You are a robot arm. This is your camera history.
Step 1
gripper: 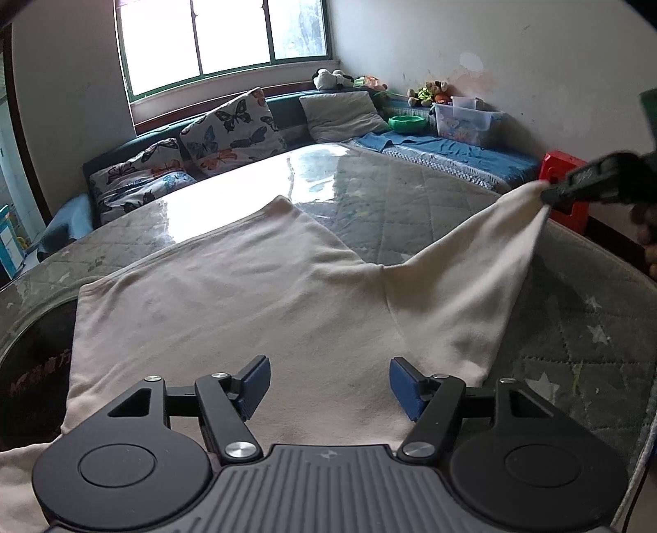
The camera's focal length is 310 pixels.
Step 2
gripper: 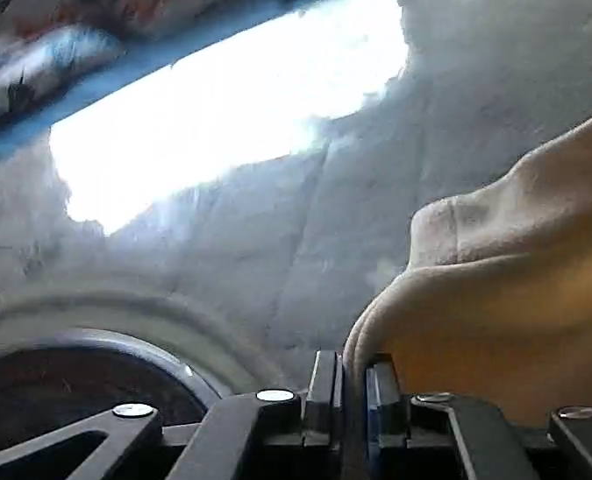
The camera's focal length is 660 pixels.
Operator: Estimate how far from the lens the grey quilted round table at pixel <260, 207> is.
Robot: 33 cm
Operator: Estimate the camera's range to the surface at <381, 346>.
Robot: 16 cm
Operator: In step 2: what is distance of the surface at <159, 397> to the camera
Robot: 25 cm
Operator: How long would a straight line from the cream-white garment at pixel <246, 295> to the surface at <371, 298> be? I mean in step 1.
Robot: 10 cm
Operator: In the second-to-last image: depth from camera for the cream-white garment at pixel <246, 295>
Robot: 24 cm
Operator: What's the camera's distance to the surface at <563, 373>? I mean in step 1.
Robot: 15 cm
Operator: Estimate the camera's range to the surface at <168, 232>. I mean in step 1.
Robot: 37 cm
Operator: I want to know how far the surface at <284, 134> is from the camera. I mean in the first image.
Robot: 196 cm
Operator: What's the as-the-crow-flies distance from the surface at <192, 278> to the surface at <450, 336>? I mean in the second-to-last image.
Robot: 23 cm
